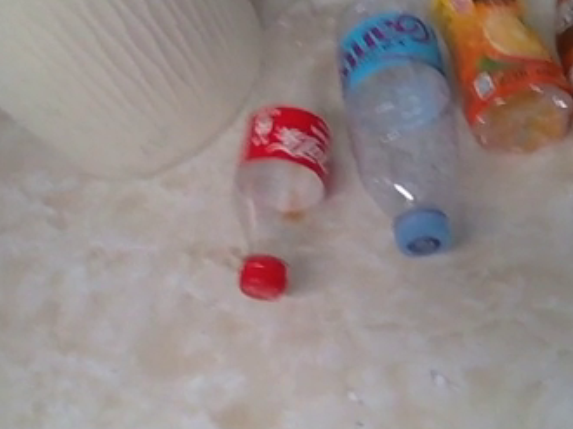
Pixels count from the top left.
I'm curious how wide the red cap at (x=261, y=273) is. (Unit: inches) Maybe 1.2 inches.
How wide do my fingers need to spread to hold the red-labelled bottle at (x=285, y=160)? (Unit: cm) Probably around 5.2 centimeters.
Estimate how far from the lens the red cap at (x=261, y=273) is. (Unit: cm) The camera is 42.4 centimeters from the red cap at (x=261, y=273).
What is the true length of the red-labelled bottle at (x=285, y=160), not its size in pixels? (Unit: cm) around 13.3 centimeters
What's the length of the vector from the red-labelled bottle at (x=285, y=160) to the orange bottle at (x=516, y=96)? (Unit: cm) Estimated: 14.6 centimeters.
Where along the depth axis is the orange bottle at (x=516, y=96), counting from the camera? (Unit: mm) Close to 399 millimeters.
